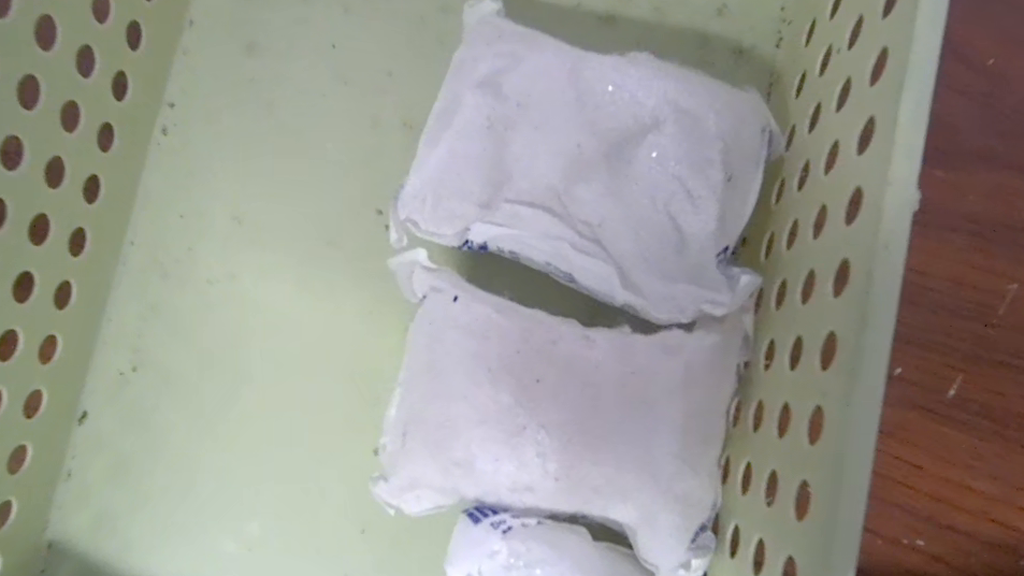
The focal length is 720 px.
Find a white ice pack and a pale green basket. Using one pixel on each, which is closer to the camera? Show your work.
White ice pack: at (592, 160), depth ≈ 19.7 cm
Pale green basket: at (70, 501), depth ≈ 22.4 cm
Depths: 19.7 < 22.4
Closer: white ice pack
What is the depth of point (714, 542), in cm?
18.7
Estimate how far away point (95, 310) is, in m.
0.225
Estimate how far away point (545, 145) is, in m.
0.199
